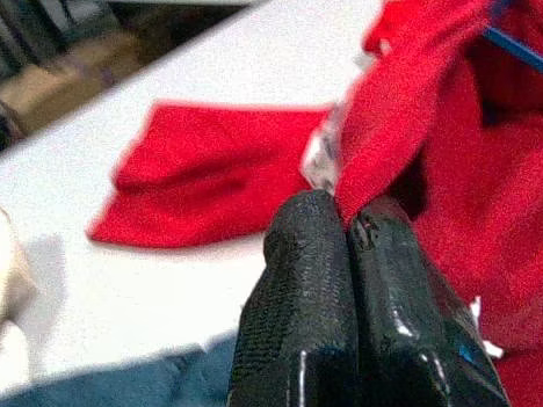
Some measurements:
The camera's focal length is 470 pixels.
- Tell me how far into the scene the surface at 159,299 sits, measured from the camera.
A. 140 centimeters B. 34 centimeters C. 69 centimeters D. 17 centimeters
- B
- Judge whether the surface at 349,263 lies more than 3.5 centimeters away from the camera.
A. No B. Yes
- B
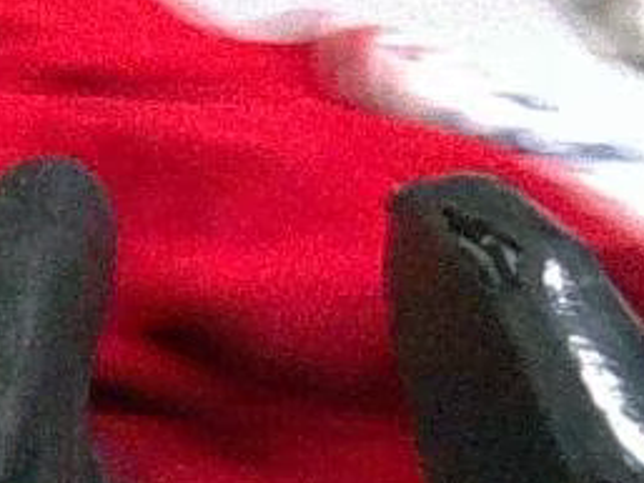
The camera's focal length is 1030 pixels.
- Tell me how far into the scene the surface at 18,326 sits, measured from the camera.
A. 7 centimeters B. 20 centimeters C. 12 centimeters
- A
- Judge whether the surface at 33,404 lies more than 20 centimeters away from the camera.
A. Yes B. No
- B
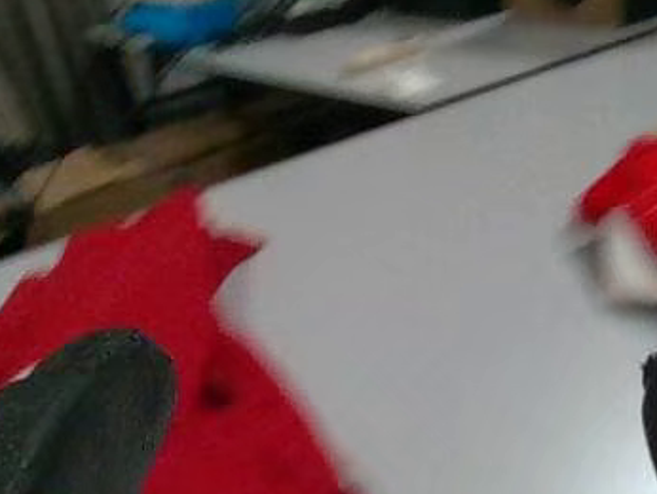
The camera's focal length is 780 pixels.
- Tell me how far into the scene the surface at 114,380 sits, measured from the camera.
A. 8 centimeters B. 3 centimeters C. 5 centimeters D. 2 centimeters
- A
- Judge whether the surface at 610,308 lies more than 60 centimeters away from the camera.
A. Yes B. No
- B
